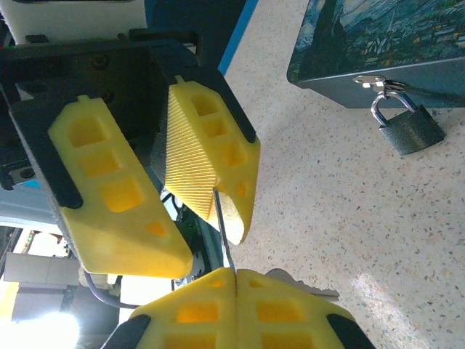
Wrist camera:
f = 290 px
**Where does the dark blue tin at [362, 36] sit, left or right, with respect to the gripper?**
Right.

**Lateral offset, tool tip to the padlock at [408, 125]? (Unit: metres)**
Right by 0.120 metres.

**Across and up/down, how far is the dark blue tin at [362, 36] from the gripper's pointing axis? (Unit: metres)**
Right by 0.083 metres, up by 0.073 metres.

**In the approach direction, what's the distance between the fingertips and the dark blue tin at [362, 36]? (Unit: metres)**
Approximately 0.140 metres.

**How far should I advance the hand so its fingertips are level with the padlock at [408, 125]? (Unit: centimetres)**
Approximately 12.5 centimetres.

